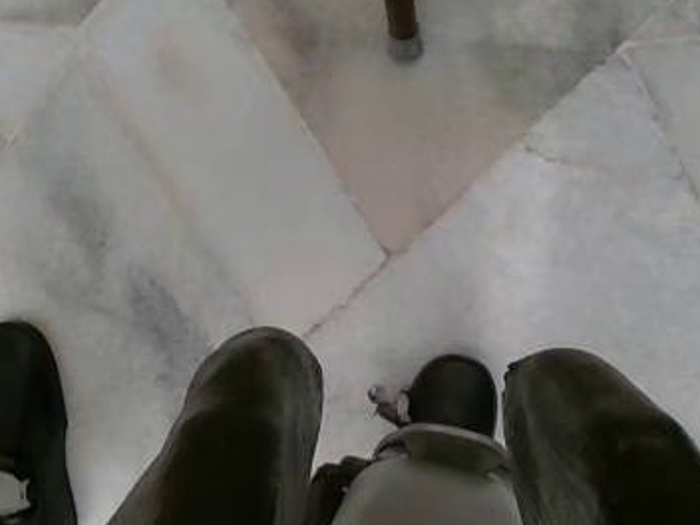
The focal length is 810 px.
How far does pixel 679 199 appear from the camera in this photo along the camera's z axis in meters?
0.61

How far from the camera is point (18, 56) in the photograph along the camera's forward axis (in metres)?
0.68

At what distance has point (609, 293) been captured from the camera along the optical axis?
611 millimetres

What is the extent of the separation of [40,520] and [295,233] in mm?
305

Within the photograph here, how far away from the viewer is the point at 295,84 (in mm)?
648

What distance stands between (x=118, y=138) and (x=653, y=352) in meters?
0.47

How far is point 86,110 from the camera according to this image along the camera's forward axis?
0.67 meters

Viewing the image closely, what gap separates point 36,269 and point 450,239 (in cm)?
34.8

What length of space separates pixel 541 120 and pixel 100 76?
0.36 meters

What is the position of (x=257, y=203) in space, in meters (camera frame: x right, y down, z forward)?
(-0.074, -0.045, 0.649)

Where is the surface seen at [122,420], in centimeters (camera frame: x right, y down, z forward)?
(-19.2, 13.5, 66.0)

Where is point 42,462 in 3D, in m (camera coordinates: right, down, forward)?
(-0.245, 0.160, 0.620)

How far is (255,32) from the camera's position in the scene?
25.71 inches

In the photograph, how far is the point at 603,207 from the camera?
613mm

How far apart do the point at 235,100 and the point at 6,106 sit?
0.20m

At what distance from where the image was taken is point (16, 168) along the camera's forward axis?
0.68 metres

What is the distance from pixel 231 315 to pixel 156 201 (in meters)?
0.11

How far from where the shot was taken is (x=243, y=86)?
0.65 metres

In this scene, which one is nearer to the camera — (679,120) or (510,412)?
(510,412)
